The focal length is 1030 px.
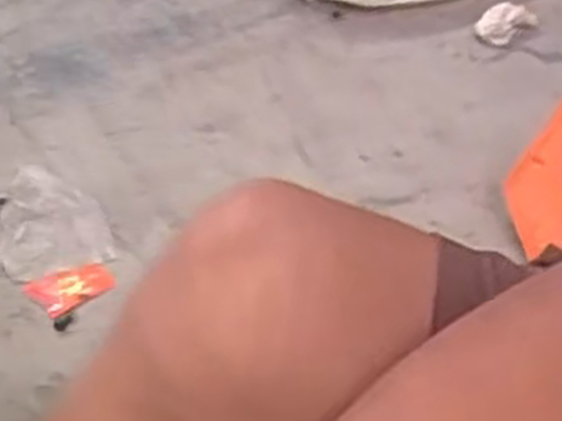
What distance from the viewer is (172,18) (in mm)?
1282

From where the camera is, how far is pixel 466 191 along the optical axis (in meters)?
1.017

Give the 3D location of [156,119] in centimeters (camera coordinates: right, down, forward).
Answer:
(-13.7, -10.0, 112.1)

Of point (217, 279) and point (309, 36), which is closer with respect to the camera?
point (217, 279)

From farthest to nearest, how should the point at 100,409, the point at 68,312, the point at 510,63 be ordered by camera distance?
1. the point at 510,63
2. the point at 68,312
3. the point at 100,409

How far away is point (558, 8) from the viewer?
53.01 inches

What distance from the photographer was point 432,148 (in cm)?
108.4

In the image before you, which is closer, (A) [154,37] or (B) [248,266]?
(B) [248,266]

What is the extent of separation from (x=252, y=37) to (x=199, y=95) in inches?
5.37

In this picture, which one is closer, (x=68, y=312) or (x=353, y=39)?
(x=68, y=312)

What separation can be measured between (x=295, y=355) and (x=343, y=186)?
679 mm

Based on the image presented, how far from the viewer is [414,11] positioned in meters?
1.298

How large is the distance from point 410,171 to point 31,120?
0.402 metres

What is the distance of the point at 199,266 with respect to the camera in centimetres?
39.4

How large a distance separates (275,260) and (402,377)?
78mm

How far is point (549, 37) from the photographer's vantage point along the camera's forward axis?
1289mm

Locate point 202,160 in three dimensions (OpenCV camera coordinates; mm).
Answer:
(-83, -52, 1079)

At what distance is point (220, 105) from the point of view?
1.149m

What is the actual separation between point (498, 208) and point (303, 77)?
1.030 ft

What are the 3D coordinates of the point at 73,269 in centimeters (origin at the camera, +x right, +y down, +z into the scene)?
(-19.0, 5.3, 93.4)

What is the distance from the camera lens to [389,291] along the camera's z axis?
1.238 ft

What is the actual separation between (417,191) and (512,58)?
0.301 meters

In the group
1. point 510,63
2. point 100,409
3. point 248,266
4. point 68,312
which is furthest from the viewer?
point 510,63
